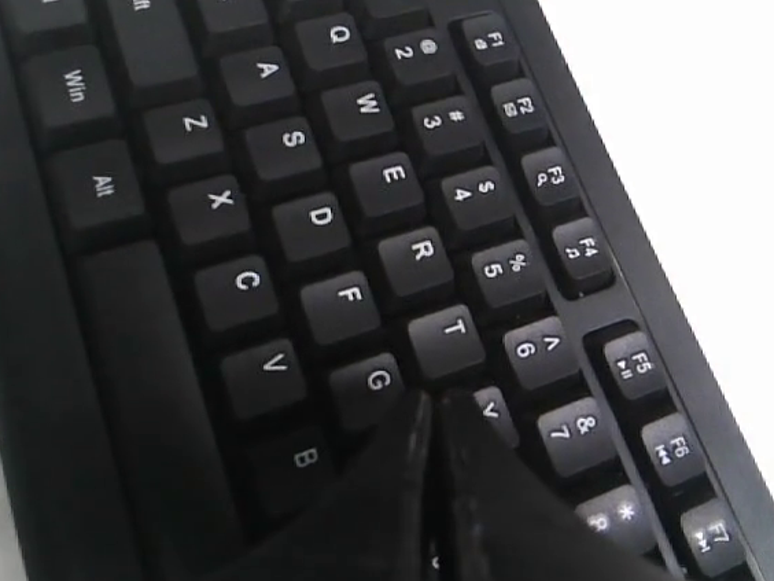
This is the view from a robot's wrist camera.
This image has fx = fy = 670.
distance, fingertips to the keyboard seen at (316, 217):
6 cm
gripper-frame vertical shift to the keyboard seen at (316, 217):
up: 4 cm
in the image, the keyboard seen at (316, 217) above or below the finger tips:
above
